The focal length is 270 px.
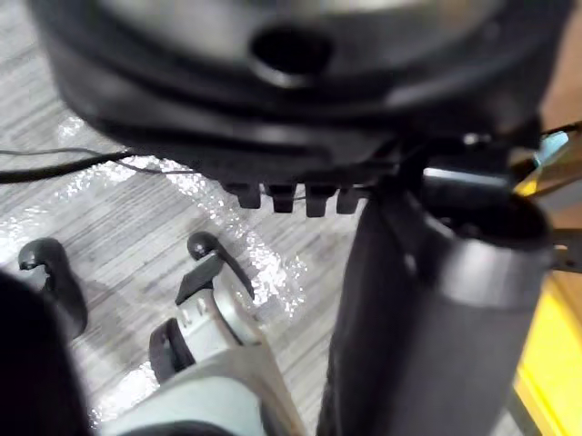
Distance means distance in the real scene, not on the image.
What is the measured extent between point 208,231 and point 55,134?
0.37 metres

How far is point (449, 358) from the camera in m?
0.05

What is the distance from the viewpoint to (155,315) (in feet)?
1.91

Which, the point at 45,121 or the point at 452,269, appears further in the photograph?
the point at 45,121

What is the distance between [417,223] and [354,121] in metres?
0.02

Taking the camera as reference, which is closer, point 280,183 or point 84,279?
point 280,183

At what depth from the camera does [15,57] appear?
1.769 feet

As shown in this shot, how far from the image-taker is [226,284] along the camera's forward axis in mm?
314

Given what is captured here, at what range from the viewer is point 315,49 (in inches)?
1.68

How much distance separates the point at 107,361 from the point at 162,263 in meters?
0.23

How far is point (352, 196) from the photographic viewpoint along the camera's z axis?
0.293 ft

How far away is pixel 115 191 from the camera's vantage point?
569 mm

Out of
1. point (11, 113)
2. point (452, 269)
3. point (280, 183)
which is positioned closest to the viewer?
point (452, 269)

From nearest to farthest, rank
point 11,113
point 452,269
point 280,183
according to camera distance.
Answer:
point 452,269 → point 280,183 → point 11,113

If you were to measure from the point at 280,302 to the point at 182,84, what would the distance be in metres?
0.62

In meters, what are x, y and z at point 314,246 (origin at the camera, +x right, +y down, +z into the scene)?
(0.025, 0.034, 0.650)

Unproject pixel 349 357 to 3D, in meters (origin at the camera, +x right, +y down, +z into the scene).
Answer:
(0.011, 0.031, 0.066)

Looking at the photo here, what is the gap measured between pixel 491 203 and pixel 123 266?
2.210 feet

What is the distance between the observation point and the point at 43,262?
1.604ft

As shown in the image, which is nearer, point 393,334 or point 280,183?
point 393,334

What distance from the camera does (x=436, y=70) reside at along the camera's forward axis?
43mm

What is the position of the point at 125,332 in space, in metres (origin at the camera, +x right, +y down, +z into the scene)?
(-0.378, 0.213, 0.571)

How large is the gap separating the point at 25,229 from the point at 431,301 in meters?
0.77
